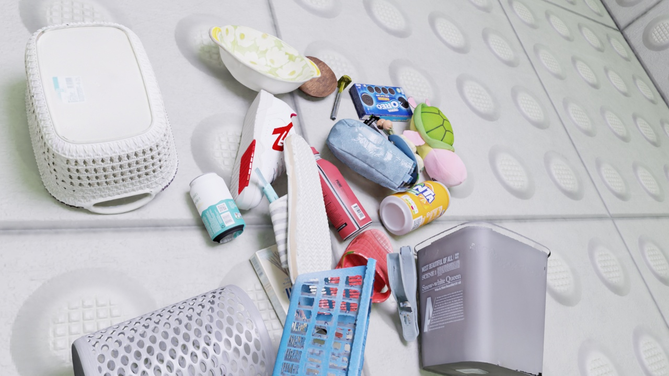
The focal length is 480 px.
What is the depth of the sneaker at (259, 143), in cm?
81.9
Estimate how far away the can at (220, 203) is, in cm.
73.0
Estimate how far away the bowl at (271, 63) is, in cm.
90.1
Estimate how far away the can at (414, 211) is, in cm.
94.1
